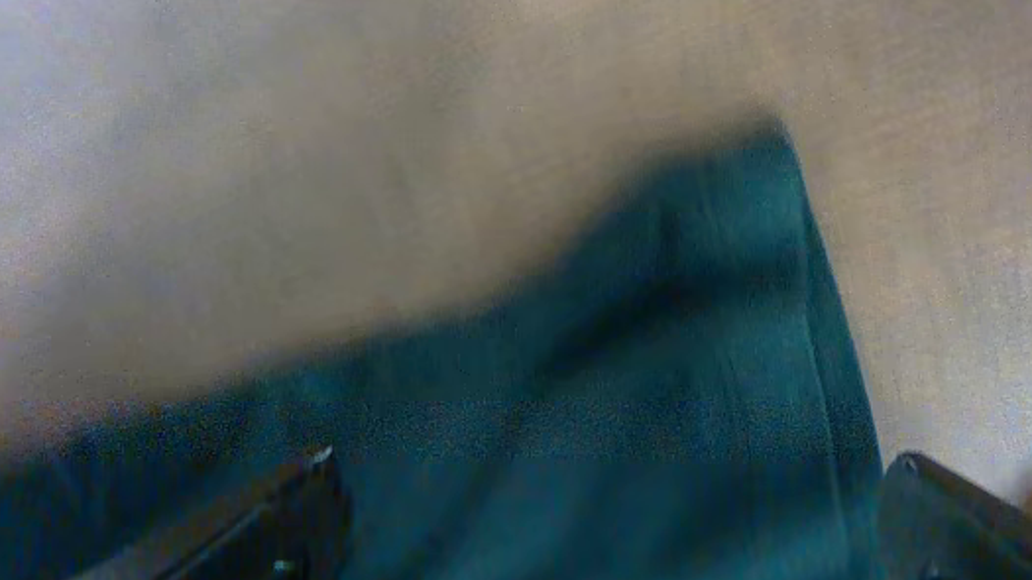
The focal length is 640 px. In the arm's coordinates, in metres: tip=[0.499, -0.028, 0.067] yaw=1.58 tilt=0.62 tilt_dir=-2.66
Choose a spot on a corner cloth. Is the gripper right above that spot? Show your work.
Corner cloth: at (657, 388)
Going straight down, the gripper lands at: (697, 418)
Error right in the image ≈ -0.010 m
Error up in the image ≈ 0.007 m
Image right, in the arm's axes = (cos(yaw), sin(yaw)) = (cos(1.58), sin(1.58)) = (-0.009, 1.000)
Image up, in the arm's axes = (-sin(yaw), cos(yaw)) = (-1.000, -0.009)
Move = error right × image right + error up × image up = -0.010 × (-0.009, 1.000) + 0.007 × (-1.000, -0.009) = (-0.007, -0.010) m
Goal = tip + move = (0.499, -0.028) + (-0.007, -0.010) = (0.492, -0.038) m
Length of the move = √((-0.007)² + (-0.010)²) = 0.012 m
Lined up (within 0.02 m)? 0.012 < 0.02, so yes
